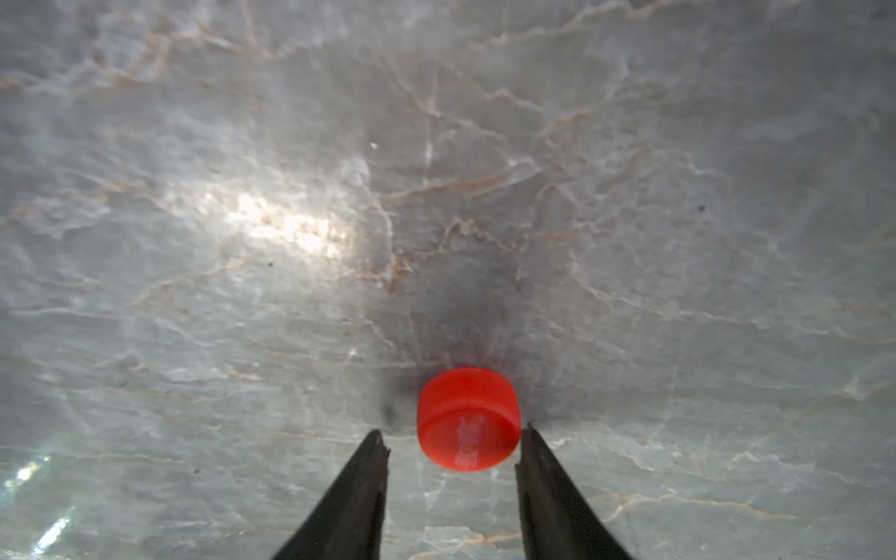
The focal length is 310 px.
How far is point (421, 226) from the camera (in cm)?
6.9
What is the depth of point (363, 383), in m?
0.090
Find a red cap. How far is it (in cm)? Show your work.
Position in the image: (468, 407)
Edge pixels: (417, 419), (521, 419)
Size in the image = 521 - 417 = 104 px
Real size ~ 2.7 cm
Distance from the camera = focal length * real size / size in the image = 310 * 2.7 / 104 = 8.0 cm
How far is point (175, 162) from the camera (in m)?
0.063
